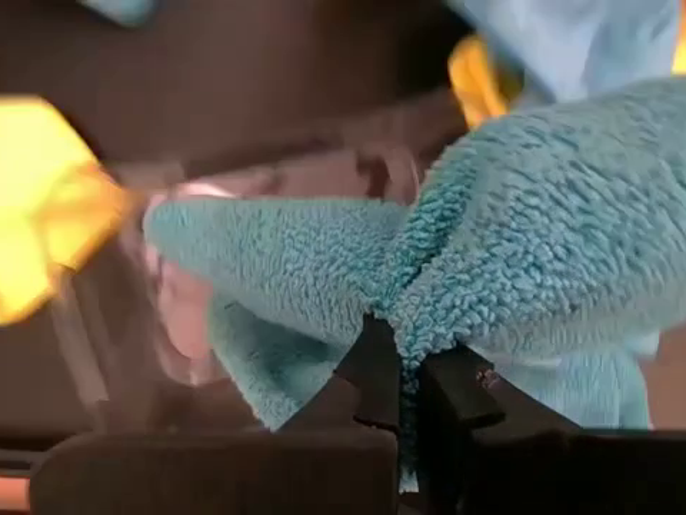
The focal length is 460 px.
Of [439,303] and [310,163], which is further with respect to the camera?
[310,163]

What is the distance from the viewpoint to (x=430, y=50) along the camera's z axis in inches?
14.28

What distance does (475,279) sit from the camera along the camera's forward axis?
0.092 meters

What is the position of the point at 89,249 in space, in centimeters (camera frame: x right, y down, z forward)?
(-17.6, -0.5, 32.3)

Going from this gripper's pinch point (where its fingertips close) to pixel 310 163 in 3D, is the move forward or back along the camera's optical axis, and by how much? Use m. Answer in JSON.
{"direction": "forward", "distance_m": 0.243}

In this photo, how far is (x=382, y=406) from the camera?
0.210 ft

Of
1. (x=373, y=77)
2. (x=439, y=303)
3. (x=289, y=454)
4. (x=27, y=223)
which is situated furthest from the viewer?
(x=373, y=77)

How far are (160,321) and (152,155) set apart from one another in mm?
119

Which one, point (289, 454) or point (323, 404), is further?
point (323, 404)

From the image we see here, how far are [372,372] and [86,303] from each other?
0.312 m

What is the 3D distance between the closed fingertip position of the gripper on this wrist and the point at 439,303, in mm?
23

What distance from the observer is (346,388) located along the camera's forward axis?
6.9cm

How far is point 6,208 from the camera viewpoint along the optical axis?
307mm

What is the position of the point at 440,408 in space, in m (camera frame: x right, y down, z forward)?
(0.015, 0.022, 0.068)

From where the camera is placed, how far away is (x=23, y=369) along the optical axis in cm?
32.3

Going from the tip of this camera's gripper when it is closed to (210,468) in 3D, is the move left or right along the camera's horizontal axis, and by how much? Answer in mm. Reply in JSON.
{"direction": "left", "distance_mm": 23}

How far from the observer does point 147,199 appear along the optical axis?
329mm

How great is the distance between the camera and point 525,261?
92 mm

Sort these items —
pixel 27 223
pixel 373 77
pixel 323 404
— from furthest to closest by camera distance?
pixel 373 77, pixel 27 223, pixel 323 404

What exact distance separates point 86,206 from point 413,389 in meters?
0.308

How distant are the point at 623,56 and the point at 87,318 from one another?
41.2cm

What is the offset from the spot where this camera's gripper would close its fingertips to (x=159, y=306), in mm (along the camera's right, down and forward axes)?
(-146, 16, 229)

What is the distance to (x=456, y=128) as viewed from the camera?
1.232ft

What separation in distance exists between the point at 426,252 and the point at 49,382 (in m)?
0.331

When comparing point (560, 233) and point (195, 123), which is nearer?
point (560, 233)

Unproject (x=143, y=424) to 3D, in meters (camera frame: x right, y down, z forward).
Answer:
(-0.148, 0.124, 0.344)

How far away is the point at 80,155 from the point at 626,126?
1.065 feet
